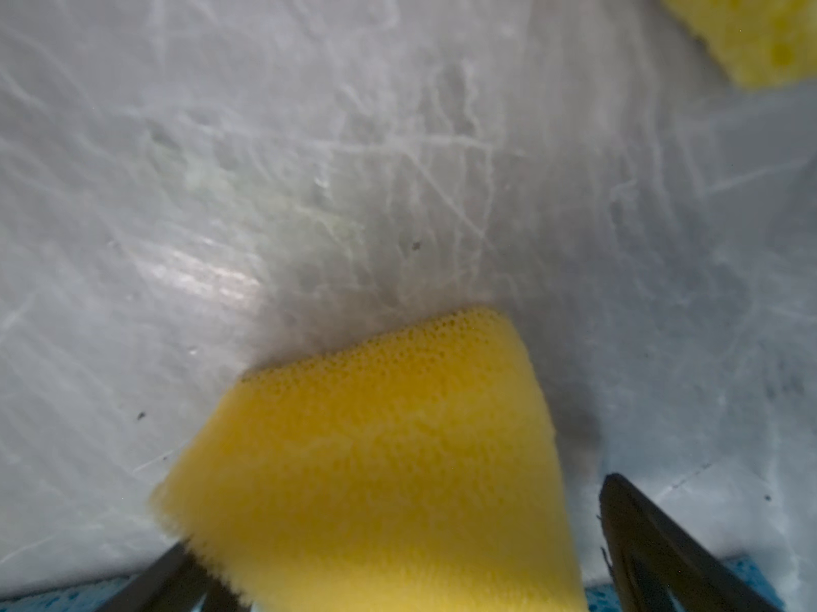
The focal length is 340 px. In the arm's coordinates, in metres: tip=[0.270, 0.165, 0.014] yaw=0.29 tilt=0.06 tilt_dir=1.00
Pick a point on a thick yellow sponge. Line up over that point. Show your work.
Thick yellow sponge: at (790, 47)
Spot straight below the gripper: (438, 475)
Offset right in the picture ≈ 0.058 m
Offset up in the picture ≈ 0.097 m
Picture right, in the arm's axes = (cos(yaw), sin(yaw)) = (cos(0.29), sin(0.29)) = (0.958, 0.286)
Picture up, in the arm's axes = (-sin(yaw), cos(yaw)) = (-0.286, 0.958)
Move = offset right × picture right + offset up × picture up = 0.058 × (0.958, 0.286) + 0.097 × (-0.286, 0.958) = (0.028, 0.110) m
Goal = tip + move = (0.270, 0.165) + (0.028, 0.110) = (0.298, 0.275) m
Distance to move = √(0.028² + 0.110²) = 0.114 m
Lined up before the move (within 0.02 m)? 0.114 ≥ 0.02, so no
